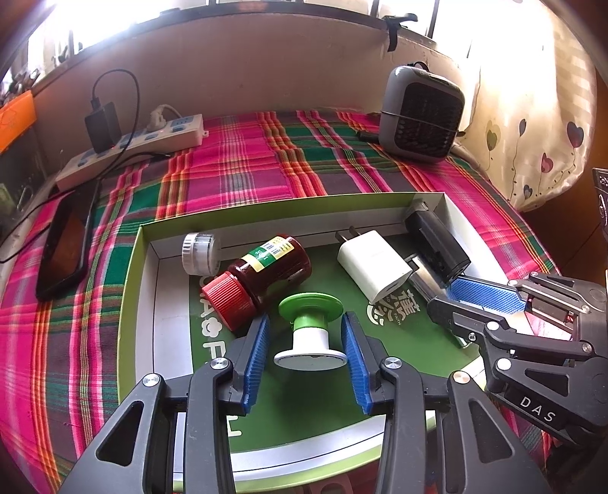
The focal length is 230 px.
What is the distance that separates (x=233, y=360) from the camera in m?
0.081

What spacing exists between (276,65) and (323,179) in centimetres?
25.9

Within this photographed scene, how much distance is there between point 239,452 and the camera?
8.2 cm

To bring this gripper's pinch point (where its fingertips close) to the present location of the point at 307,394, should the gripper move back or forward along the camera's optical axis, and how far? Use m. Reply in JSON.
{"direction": "back", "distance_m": 0.024}

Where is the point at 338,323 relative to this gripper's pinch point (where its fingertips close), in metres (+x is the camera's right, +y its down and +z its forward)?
(0.021, 0.004, 0.003)

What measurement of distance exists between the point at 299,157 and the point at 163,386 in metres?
0.246

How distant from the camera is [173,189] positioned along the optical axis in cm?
19.9

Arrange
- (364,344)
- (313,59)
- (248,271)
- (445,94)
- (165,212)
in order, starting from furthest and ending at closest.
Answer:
(313,59) → (445,94) → (165,212) → (248,271) → (364,344)

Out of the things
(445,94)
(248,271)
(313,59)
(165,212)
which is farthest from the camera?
(313,59)

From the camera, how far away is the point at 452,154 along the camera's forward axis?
34.7cm

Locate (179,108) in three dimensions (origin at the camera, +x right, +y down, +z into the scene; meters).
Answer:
(-0.211, -0.255, 0.298)

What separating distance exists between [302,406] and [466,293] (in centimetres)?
12.8

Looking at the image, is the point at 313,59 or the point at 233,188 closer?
the point at 233,188

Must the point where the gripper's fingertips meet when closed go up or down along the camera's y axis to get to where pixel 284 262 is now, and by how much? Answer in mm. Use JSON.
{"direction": "up", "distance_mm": 32}

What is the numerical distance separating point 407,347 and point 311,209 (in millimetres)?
108

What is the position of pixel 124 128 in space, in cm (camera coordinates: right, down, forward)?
(-31.7, -23.0, 27.4)

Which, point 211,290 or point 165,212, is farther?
point 165,212

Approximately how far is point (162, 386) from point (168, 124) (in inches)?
13.41

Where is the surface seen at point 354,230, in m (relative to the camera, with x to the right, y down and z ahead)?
(0.038, -0.021, 0.172)

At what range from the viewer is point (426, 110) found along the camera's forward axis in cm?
22.4

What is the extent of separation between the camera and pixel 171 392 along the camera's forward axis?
0.208 ft

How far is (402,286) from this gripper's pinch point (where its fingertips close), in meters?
0.075

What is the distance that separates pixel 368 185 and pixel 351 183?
0.062 feet

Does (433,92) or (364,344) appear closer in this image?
(364,344)

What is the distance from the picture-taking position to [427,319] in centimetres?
13.9

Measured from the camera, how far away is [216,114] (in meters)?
0.330

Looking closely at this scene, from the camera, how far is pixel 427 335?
132 millimetres
